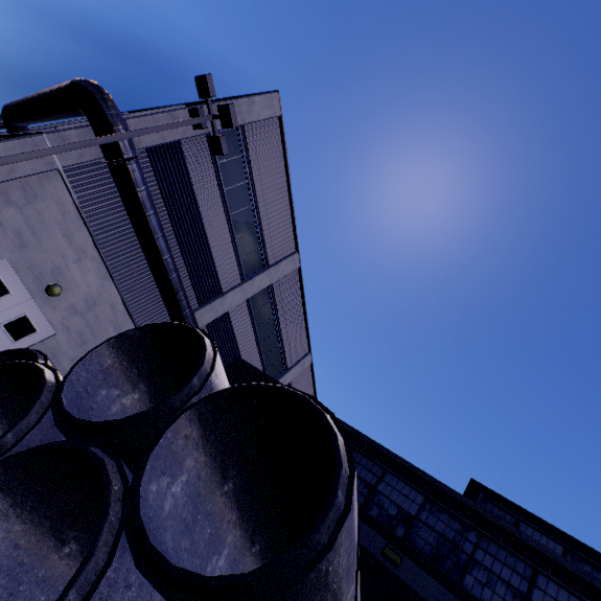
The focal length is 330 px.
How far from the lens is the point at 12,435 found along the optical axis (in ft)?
11.5

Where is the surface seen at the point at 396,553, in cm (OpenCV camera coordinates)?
(235, 621, 806)

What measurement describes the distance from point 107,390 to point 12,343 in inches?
355

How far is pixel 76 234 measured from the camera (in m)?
11.3

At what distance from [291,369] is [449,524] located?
1504 centimetres

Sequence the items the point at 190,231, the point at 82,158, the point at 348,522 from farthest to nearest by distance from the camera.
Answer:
1. the point at 190,231
2. the point at 82,158
3. the point at 348,522

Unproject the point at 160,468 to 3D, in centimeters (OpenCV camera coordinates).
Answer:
(-141, 169, 325)

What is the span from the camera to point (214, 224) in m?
15.4

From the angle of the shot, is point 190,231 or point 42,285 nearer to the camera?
point 42,285

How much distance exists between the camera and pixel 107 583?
241cm

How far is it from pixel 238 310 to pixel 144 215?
7.73m

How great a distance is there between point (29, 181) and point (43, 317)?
4452 mm

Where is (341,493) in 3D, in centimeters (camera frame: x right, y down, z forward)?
(33, 158, 268)

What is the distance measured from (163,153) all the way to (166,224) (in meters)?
2.64

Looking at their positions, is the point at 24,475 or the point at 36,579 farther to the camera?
the point at 36,579

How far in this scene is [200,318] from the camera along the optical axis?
16.0 metres

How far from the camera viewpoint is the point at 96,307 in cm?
1244

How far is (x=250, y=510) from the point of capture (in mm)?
4972

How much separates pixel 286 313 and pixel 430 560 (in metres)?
14.8

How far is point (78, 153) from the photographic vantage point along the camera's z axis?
34.7ft

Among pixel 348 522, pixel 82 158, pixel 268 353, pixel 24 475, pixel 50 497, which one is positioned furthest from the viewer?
pixel 268 353

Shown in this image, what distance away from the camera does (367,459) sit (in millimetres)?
10522

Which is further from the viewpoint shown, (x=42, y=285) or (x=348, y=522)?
(x=42, y=285)
